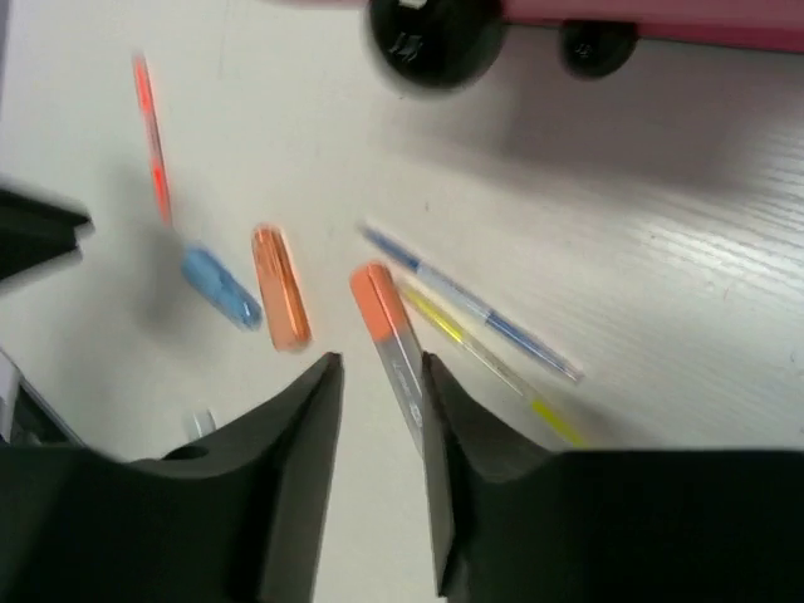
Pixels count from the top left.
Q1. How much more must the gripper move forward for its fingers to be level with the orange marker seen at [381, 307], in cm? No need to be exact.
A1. 10 cm

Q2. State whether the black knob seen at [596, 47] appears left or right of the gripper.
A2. right

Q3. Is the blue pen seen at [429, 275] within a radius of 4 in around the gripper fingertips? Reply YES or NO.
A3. NO

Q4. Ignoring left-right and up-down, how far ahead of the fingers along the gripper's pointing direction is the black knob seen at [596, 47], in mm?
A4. 118 mm

